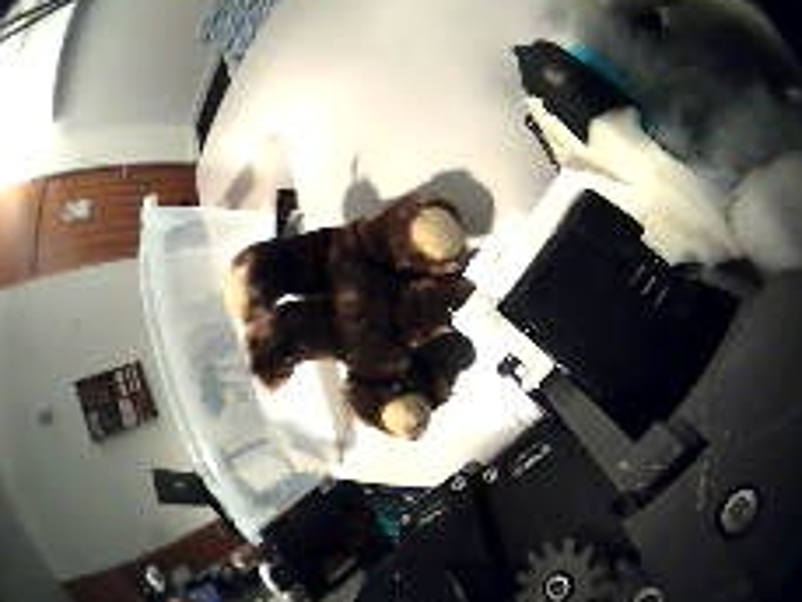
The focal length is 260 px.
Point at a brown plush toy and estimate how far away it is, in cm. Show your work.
Pixel: (362, 292)
Edges: (334, 230), (401, 436)
Span in pixels = sqrt((401 - 334)^2 + (436 - 230)^2) = 217 px
Actual span: about 16.3 cm
Distance = focal length * actual span / span in pixels = 260 * 16.3 / 217 = 19.5 cm
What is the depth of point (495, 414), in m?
0.21
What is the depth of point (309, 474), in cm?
32.8
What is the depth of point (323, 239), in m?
0.21
